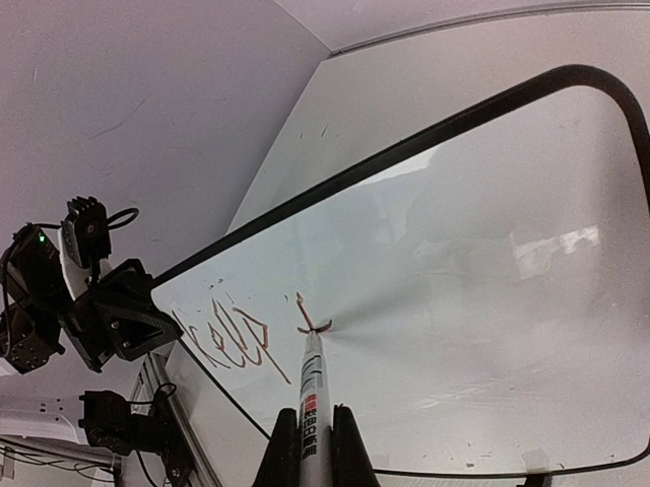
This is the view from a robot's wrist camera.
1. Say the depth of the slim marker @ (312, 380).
Depth: 4.5 inches.
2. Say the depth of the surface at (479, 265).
Depth: 4.5 inches.
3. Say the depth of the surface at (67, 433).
Depth: 14.3 inches.
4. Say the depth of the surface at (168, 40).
Depth: 20.2 inches.
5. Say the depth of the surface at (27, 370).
Depth: 11.2 inches.
